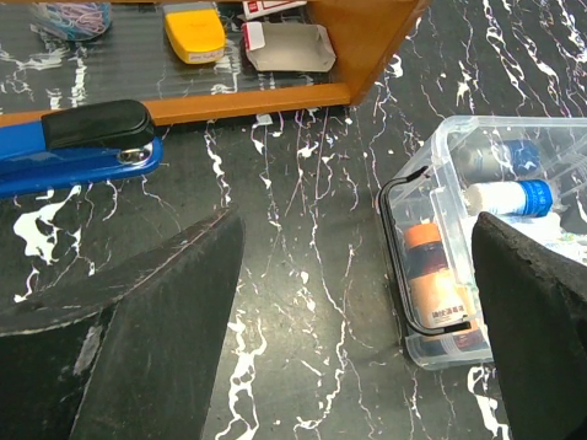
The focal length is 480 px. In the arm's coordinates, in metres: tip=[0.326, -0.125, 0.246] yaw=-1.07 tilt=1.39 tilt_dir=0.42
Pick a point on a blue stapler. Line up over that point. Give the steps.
Blue stapler: at (95, 141)
Spot straight below the gripper: (235, 337)
Offset right in the image ≈ -0.112 m
Offset up in the image ≈ 0.106 m
Image right, in the arm's axes = (cos(yaw), sin(yaw)) = (cos(-1.07), sin(-1.07)) = (0.480, -0.877)
Image up, in the arm's axes = (-sin(yaw), cos(yaw)) = (0.877, 0.480)
Move = offset right * image right + offset up * image up = -0.112 * (0.480, -0.877) + 0.106 * (0.877, 0.480) = (0.039, 0.149) m
New position = tip + move = (0.326, -0.125) + (0.039, 0.149) = (0.365, 0.024) m
Length of the move = sqrt(0.039^2 + 0.149^2) = 0.154 m
Lined up before moving (within 0.02 m)? 0.154 >= 0.02, so no
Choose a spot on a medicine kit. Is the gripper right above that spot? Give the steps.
Medicine kit: at (583, 184)
Spot straight below the gripper: (235, 337)
Offset right in the image ≈ 0.295 m
Offset up in the image ≈ 0.146 m
Image right, in the arm's axes = (cos(yaw), sin(yaw)) = (cos(-1.07), sin(-1.07)) = (0.480, -0.877)
Image up, in the arm's axes = (-sin(yaw), cos(yaw)) = (0.877, 0.480)
Move = offset right * image right + offset up * image up = 0.295 * (0.480, -0.877) + 0.146 * (0.877, 0.480) = (0.270, -0.189) m
New position = tip + move = (0.326, -0.125) + (0.270, -0.189) = (0.596, -0.314) m
Length of the move = sqrt(0.270^2 + (-0.189)^2) = 0.330 m
Lined up (within 0.02 m)? 0.330 >= 0.02, so no
